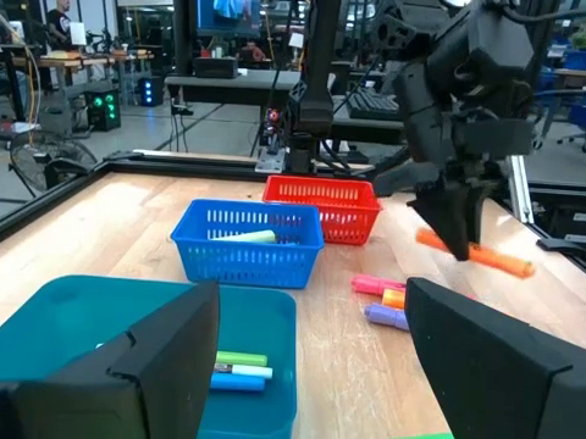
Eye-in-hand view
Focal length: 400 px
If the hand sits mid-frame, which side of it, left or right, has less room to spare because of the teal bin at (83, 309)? Left.
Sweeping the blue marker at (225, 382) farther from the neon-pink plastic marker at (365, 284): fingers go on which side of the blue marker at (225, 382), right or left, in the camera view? Right.
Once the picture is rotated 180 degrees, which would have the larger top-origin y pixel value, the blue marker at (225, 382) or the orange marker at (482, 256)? The orange marker.
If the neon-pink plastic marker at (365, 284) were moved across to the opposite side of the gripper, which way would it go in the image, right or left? Left.
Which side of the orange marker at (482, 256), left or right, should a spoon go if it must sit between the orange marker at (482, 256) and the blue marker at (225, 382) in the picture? Left.
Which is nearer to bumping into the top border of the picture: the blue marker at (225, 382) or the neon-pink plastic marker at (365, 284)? The neon-pink plastic marker.
